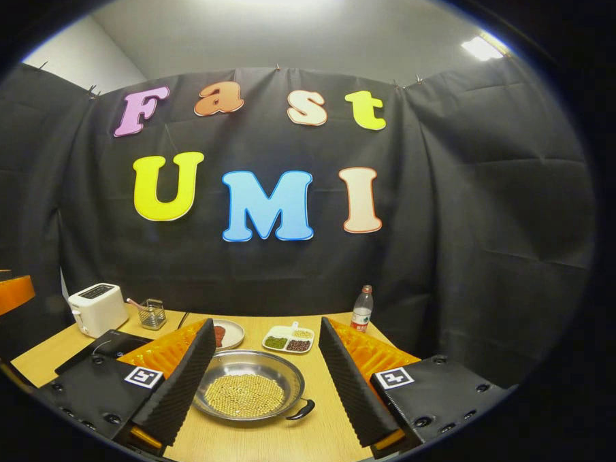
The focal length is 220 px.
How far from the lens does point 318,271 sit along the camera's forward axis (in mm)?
842

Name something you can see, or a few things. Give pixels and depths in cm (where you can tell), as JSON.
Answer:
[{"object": "wooden table", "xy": [254, 447]}, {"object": "shallow steel pot", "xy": [249, 392], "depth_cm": 36.1}, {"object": "white toaster", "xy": [96, 308], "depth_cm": 38.9}, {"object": "bottle", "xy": [362, 307], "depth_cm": 64.6}, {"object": "wire cup", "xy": [151, 314]}]

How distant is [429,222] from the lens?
2.934 ft

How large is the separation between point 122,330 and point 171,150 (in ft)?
2.71

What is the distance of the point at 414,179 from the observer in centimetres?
86.5

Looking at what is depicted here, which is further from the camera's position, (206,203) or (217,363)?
(206,203)

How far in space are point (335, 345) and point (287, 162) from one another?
784 millimetres

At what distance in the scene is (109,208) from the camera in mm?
648

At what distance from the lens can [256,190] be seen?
2.549 ft

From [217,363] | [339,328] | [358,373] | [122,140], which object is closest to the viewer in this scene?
[358,373]

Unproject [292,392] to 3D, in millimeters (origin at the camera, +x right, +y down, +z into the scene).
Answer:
(-13, 412, 366)

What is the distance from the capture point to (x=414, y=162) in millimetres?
861

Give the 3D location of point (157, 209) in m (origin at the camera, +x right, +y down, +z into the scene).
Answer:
(-0.585, -0.097, 0.706)

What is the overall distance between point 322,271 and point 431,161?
0.74 m

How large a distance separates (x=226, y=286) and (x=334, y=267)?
0.43 m

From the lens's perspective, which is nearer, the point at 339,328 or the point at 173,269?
the point at 339,328

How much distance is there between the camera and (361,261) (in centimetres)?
87.0

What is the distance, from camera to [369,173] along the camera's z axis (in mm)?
845
